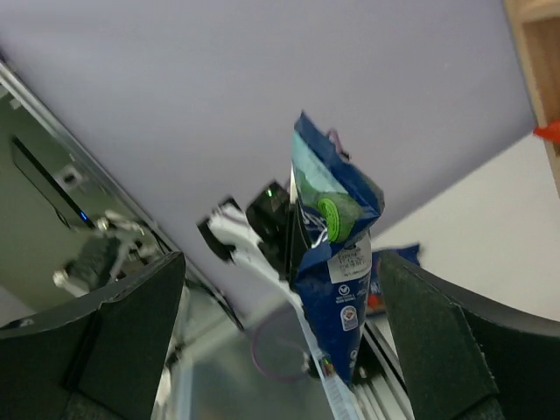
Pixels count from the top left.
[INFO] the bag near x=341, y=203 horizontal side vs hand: right
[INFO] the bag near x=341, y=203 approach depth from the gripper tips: 1.9 in
